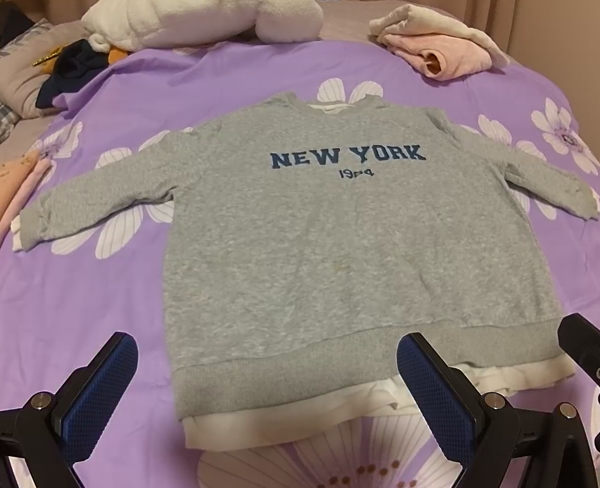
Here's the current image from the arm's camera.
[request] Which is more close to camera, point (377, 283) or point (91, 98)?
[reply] Out of point (377, 283) and point (91, 98), closest to the camera is point (377, 283).
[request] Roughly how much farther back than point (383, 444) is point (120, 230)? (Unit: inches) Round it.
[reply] The difference in camera distance, point (120, 230) minus point (383, 444), is 5 inches.
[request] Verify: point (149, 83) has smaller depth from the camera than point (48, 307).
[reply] No.
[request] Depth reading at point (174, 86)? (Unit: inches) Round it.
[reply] Looking through the camera, point (174, 86) is about 20 inches away.
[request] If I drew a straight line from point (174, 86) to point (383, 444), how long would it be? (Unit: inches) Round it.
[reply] The vector from point (174, 86) to point (383, 444) has a length of 25 inches.
